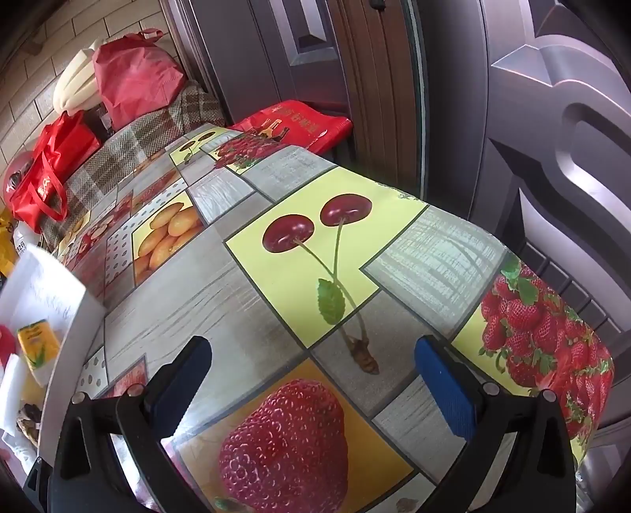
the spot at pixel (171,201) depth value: 0.272 m
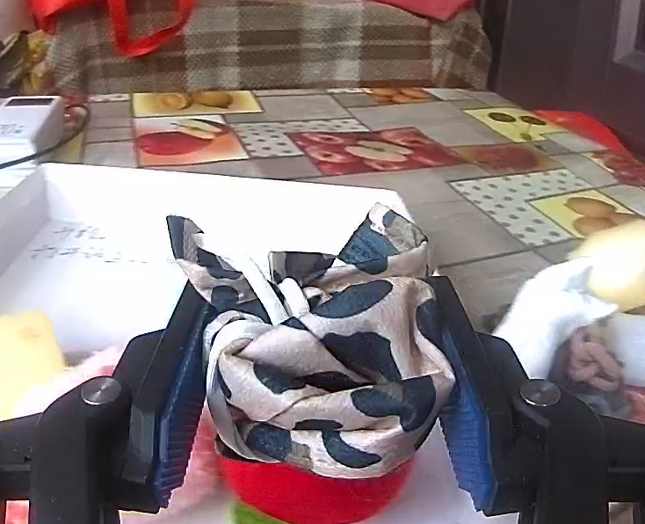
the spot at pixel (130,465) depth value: 0.072 m
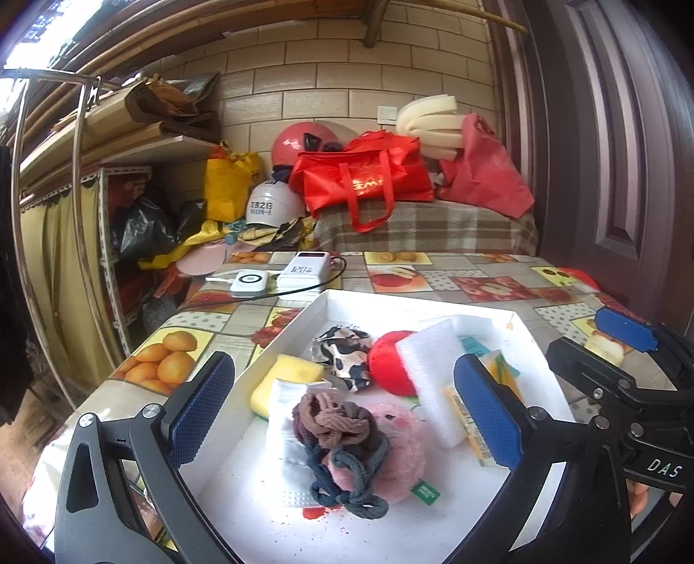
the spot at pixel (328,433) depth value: 0.109 m
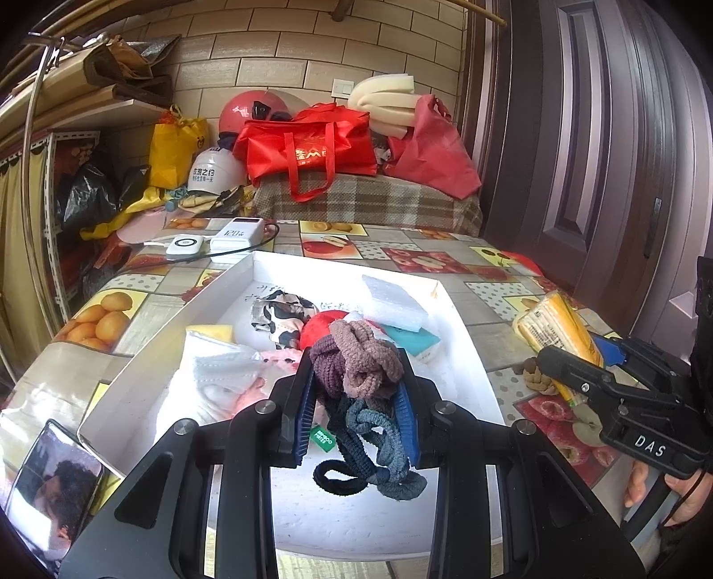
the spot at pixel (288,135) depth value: 0.655 m
